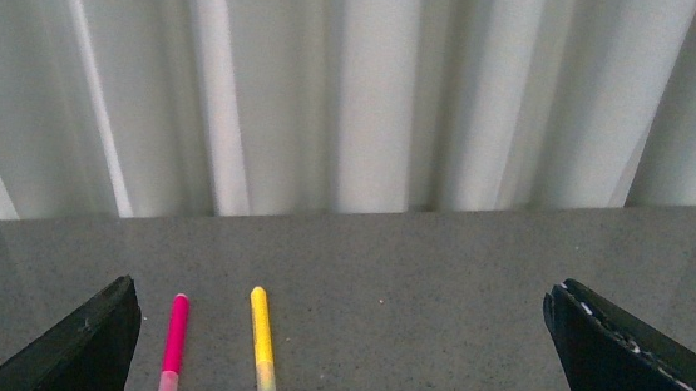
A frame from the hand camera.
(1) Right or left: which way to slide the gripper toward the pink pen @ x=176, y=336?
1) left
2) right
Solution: 1) left
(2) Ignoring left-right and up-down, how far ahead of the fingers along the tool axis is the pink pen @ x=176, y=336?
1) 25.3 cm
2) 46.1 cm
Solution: 1) 25.3 cm
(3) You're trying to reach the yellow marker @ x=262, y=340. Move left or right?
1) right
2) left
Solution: 2) left
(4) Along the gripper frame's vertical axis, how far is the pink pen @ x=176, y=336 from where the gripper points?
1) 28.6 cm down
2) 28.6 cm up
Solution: 1) 28.6 cm down
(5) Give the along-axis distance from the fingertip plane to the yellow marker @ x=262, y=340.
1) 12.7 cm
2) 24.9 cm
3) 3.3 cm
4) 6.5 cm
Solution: 2) 24.9 cm
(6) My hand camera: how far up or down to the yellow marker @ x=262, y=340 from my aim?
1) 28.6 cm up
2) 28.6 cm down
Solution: 2) 28.6 cm down
